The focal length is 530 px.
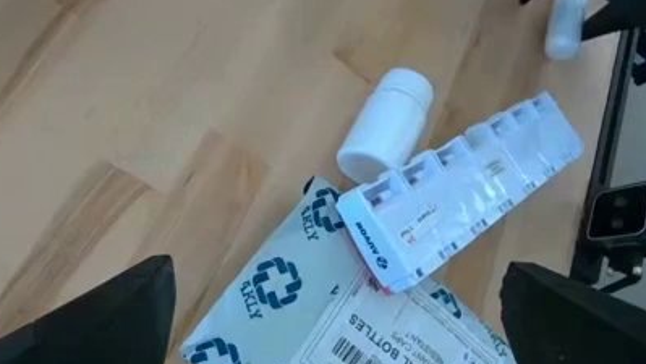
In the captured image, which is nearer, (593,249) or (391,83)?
(391,83)

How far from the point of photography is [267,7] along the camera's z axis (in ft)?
1.153

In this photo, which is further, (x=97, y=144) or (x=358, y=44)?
(x=358, y=44)

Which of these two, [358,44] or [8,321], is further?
[358,44]

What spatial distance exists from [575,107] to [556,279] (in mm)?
413

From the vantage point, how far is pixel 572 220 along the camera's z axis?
0.421 metres

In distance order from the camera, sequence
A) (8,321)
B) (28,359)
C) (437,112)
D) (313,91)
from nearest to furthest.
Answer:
(28,359)
(8,321)
(313,91)
(437,112)

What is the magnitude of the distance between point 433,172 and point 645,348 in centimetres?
23.2

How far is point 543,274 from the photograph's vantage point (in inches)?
3.79

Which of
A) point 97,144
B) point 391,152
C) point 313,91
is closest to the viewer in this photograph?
point 97,144

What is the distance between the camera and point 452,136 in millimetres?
391

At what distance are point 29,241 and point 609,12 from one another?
44.1 cm

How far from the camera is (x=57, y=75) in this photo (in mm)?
279

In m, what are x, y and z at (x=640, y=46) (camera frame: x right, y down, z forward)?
(0.442, -0.190, 0.757)

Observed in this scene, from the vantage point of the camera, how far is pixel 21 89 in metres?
0.269

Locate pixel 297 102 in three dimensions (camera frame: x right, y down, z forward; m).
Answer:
(-0.017, -0.051, 0.341)

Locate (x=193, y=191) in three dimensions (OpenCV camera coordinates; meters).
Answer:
(-0.074, 0.006, 0.296)

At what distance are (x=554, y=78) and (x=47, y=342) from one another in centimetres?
47.0

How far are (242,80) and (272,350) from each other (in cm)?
16.7

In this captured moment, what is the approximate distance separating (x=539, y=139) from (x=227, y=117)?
8.60 inches

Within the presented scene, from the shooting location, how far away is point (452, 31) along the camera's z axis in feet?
1.380

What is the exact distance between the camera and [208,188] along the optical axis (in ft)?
0.983

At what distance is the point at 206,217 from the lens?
0.968 ft
